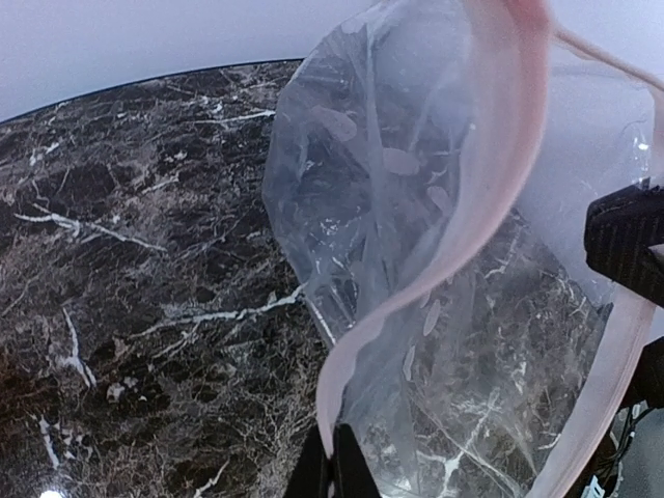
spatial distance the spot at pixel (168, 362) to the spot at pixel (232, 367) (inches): 2.0
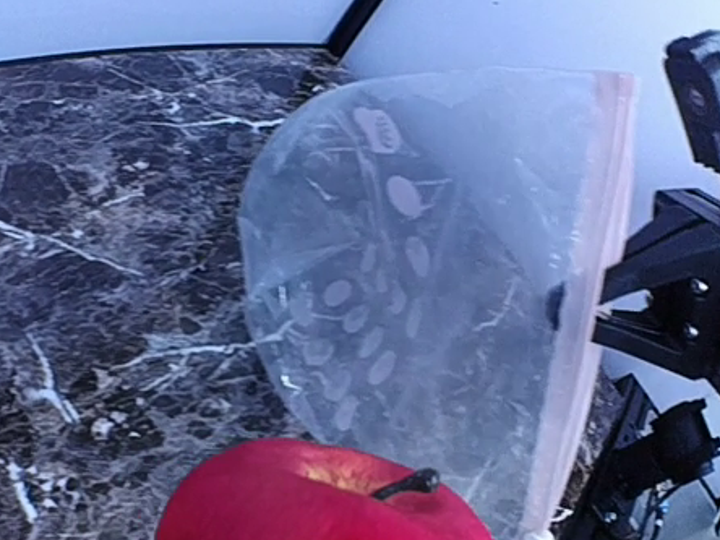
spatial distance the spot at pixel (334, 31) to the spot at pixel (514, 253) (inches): 30.4
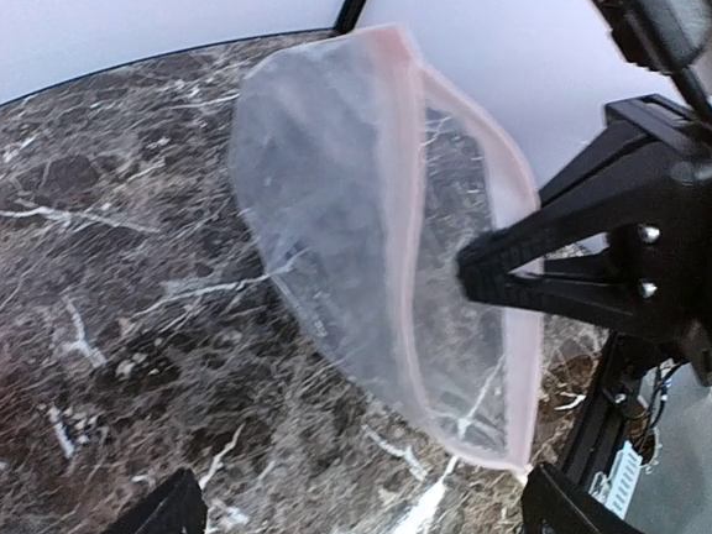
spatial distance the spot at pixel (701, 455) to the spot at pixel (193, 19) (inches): 40.0
